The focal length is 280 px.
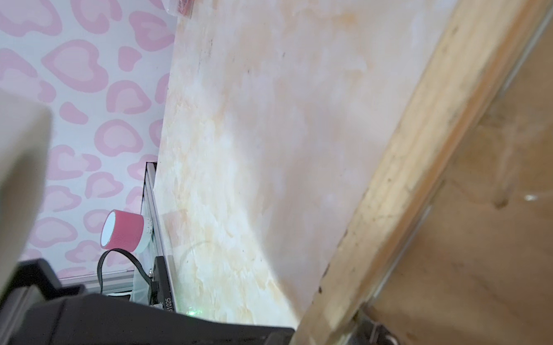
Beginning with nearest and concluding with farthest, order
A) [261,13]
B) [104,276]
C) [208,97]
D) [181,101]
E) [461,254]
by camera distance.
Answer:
[461,254] < [261,13] < [208,97] < [181,101] < [104,276]

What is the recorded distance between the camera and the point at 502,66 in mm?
58

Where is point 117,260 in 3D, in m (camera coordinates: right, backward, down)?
(-0.342, -0.661, 0.186)

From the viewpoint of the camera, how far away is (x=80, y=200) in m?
0.59

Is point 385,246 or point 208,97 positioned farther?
point 208,97

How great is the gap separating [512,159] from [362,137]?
5.7 centimetres

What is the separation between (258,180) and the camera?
186mm

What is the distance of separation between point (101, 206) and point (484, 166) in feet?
2.23

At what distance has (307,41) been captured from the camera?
0.15 metres

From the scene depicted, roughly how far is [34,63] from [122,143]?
153mm

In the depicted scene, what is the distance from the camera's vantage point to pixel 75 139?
0.53 m

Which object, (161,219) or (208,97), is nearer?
(208,97)

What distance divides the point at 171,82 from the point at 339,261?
40.0cm

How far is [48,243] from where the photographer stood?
0.61m

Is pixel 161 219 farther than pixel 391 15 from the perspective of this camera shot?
Yes

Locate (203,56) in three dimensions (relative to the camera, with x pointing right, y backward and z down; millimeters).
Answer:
(-69, -300, -108)

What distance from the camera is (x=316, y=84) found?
0.14 m

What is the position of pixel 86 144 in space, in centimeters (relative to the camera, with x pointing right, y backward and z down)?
(-32.2, -54.0, -4.2)

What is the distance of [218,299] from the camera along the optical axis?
23.8cm

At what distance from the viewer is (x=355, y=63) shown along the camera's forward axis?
0.378 ft

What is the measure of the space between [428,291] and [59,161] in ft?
2.04

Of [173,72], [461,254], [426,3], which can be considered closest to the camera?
[461,254]

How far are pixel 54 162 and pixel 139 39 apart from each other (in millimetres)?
248
